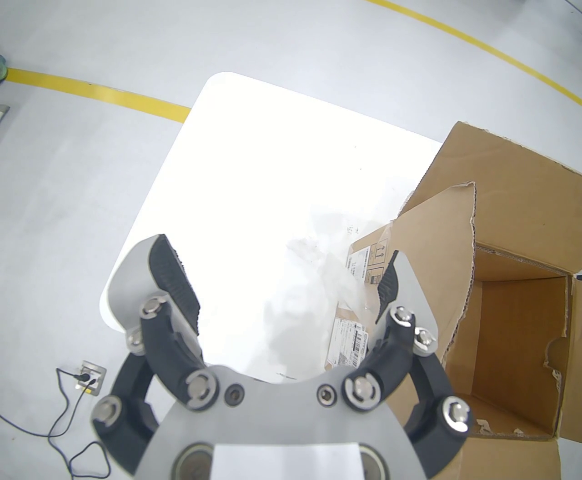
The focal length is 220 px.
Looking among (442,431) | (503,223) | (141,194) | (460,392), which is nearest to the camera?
(442,431)

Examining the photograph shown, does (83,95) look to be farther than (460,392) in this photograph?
Yes

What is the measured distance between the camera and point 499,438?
22.2 cm

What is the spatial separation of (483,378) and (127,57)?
2.045 meters

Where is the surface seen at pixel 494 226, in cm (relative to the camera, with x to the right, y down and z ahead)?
(26.8, -2.0, 26.1)

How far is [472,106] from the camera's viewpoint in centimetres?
134.5

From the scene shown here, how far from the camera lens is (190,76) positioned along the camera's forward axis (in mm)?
1196

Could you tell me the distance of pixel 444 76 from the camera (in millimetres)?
1373

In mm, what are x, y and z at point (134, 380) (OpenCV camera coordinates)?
(-52, 49, 72)

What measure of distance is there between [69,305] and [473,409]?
1394 millimetres

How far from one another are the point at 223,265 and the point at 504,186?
1.366 feet

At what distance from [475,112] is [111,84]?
226.1 centimetres

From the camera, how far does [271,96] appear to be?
488 mm

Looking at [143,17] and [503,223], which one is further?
[143,17]

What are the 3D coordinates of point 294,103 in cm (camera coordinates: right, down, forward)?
(2.7, -31.7, 48.8)

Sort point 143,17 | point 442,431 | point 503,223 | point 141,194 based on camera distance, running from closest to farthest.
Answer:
point 442,431 → point 503,223 → point 141,194 → point 143,17

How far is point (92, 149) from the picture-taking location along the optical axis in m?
1.066

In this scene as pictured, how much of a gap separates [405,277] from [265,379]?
363 mm

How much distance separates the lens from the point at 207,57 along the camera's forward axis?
1230mm

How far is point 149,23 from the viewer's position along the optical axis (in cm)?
124.5

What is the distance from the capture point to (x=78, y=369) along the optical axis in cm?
86.1

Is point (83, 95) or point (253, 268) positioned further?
point (83, 95)

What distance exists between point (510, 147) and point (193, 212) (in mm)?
465
